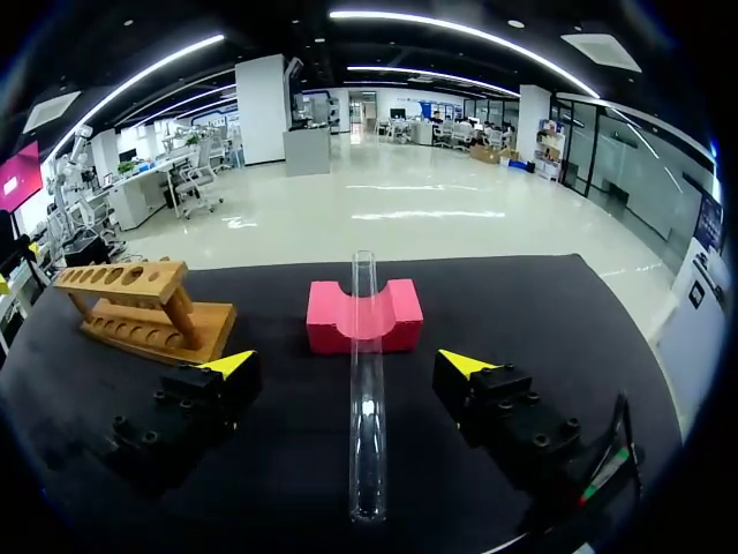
From the lens, the pink block at (397, 319) is about 0.5 feet away.
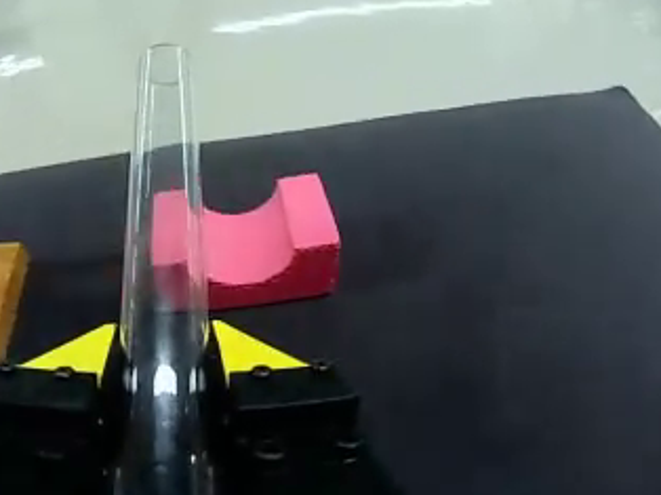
From the lens, the point at (335, 291) is about 0.7 feet away.
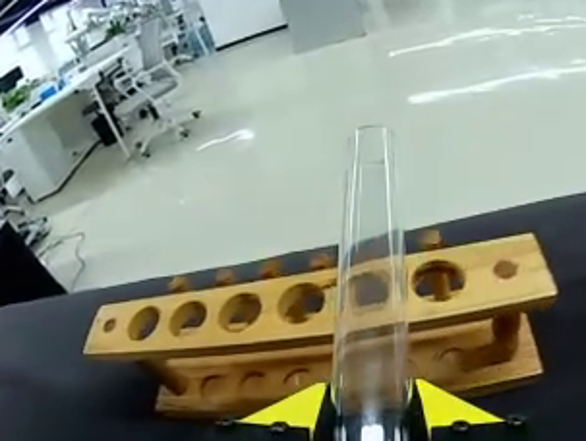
From the lens, the wooden rack at (322, 320) is about 0.5 feet away.
